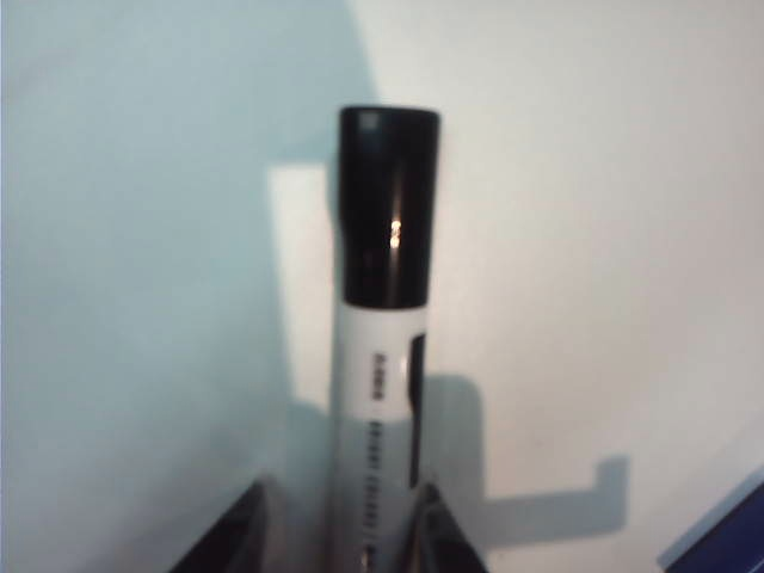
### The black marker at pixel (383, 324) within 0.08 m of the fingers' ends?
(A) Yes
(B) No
A

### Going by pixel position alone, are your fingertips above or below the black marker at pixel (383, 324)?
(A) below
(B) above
A

